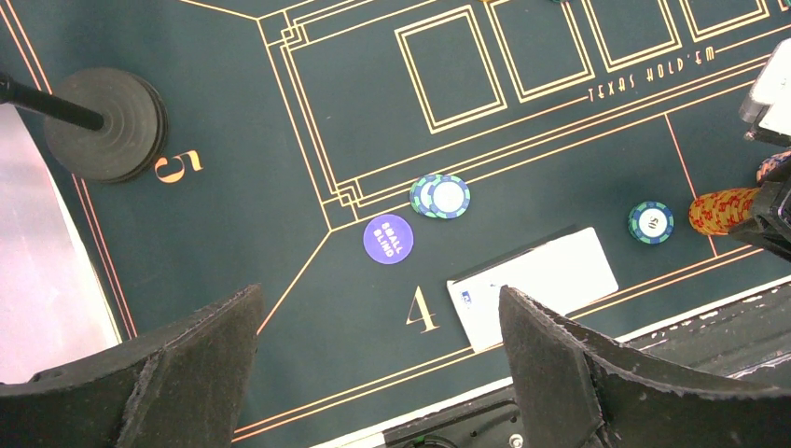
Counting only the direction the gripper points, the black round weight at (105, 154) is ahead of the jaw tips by 21.6 cm.
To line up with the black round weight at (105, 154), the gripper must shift left.
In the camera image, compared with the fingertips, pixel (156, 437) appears lower.
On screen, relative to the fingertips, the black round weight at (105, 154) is higher.
